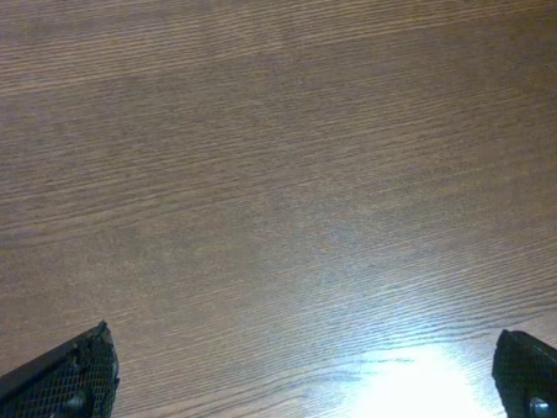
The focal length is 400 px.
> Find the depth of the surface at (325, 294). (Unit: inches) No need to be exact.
Approximately 13 inches.
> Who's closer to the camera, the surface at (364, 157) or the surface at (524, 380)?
The surface at (524, 380).
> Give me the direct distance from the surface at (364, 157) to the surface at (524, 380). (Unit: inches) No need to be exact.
Approximately 10 inches.
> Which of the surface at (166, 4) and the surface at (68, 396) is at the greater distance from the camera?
The surface at (166, 4).
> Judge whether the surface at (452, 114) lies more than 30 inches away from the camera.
Nope.
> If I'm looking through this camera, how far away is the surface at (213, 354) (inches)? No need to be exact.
Approximately 12 inches.
